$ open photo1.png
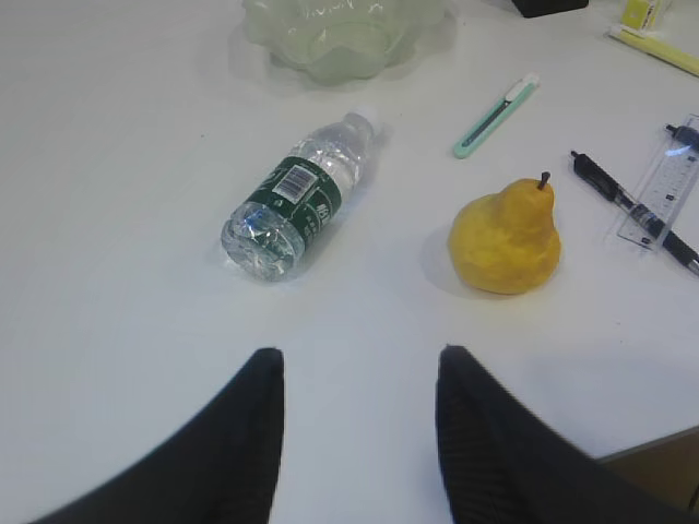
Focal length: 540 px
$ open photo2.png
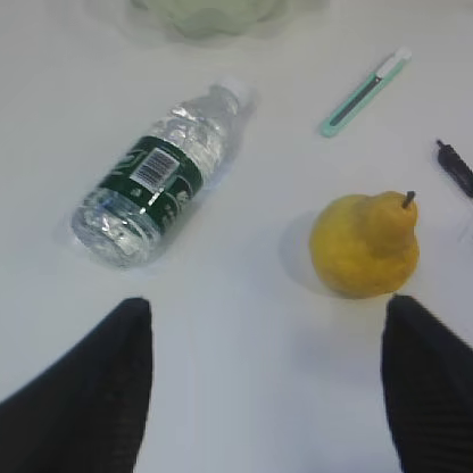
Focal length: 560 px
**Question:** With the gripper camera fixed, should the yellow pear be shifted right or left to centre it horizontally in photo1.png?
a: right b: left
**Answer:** b: left

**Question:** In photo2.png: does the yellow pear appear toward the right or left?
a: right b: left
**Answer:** a: right

